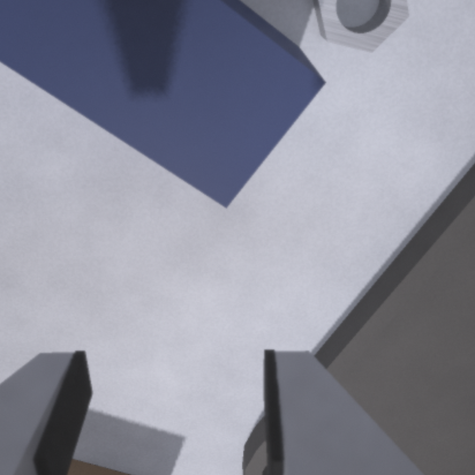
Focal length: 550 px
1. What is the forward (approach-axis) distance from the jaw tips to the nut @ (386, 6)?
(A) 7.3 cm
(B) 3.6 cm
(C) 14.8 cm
A
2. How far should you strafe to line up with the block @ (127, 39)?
left 1.1 cm
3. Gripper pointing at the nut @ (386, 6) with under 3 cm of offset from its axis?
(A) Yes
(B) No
B
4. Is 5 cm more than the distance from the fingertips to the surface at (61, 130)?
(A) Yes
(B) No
B
